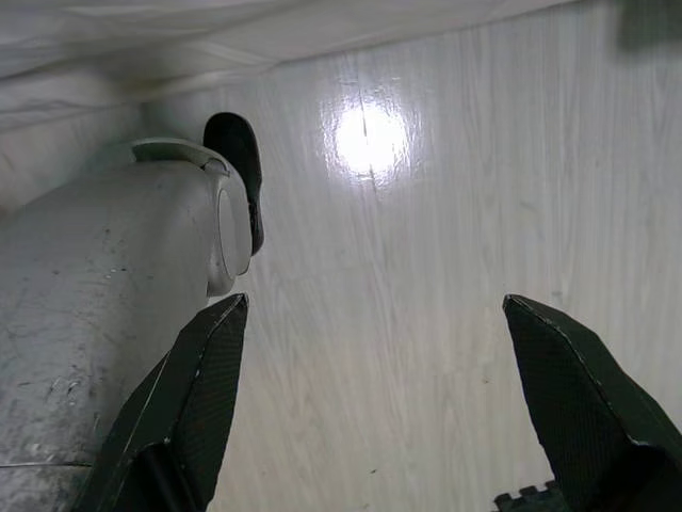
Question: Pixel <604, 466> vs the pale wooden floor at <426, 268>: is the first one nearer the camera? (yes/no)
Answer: Yes

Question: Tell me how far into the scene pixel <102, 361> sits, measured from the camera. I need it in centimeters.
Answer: 9.7 centimeters

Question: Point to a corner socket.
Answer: Corner socket not found

